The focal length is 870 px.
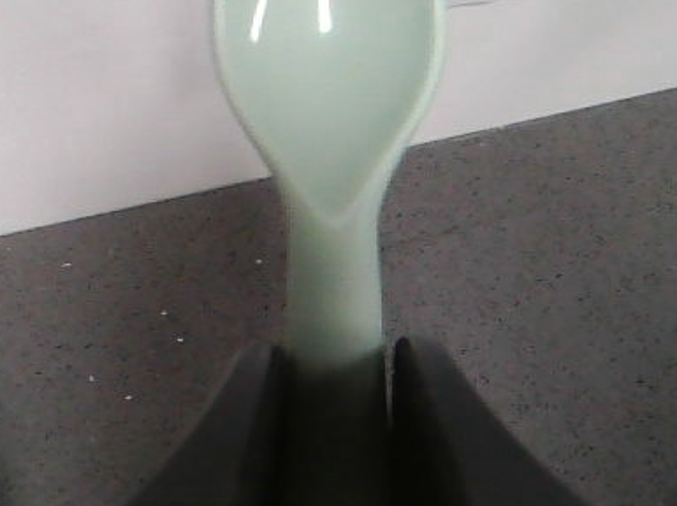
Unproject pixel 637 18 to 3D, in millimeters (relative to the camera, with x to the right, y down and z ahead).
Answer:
(196, -154, 558)

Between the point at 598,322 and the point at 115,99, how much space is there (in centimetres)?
30.7

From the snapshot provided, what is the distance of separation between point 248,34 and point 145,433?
37.1 centimetres

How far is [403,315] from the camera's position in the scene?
0.51 m

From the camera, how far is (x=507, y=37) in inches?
21.26

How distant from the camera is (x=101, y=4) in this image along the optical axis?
0.44 meters

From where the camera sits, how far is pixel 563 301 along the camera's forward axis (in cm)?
51.5

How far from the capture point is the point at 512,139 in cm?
59.6

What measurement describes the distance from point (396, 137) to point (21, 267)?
0.46 meters

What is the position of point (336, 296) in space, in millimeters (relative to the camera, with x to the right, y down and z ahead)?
(0, 6, 118)

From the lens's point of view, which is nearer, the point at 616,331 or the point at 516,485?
the point at 516,485

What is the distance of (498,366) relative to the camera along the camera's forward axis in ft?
1.61

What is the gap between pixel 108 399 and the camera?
48.2cm

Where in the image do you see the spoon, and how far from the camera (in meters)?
(327, 44), 0.134 meters

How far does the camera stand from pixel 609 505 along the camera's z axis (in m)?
0.44

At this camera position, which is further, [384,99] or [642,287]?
[642,287]

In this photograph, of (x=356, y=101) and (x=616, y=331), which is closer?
(x=356, y=101)

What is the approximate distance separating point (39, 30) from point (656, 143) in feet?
1.32
